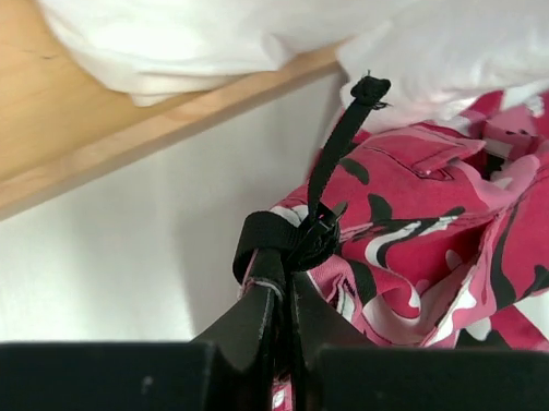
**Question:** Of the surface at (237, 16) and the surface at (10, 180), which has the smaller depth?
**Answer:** surface at (10, 180)

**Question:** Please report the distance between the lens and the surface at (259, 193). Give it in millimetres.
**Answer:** 399

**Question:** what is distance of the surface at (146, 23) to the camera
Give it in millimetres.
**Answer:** 346

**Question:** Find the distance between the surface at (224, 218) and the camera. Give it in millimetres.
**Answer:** 391

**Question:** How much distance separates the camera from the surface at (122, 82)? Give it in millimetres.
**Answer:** 348

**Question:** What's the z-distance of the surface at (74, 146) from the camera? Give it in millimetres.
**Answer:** 358

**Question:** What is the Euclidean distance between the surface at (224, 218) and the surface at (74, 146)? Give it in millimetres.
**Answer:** 137

